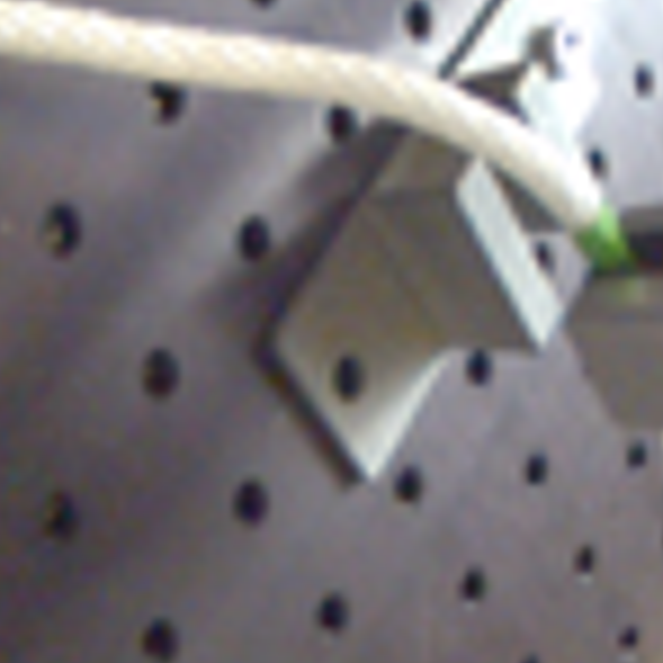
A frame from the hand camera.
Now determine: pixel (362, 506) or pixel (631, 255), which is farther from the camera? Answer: pixel (362, 506)
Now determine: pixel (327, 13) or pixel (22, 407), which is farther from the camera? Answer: pixel (327, 13)
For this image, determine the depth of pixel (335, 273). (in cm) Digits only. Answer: 16.7
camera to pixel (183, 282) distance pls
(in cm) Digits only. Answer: 15.6
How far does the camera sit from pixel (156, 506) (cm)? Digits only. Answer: 15.5
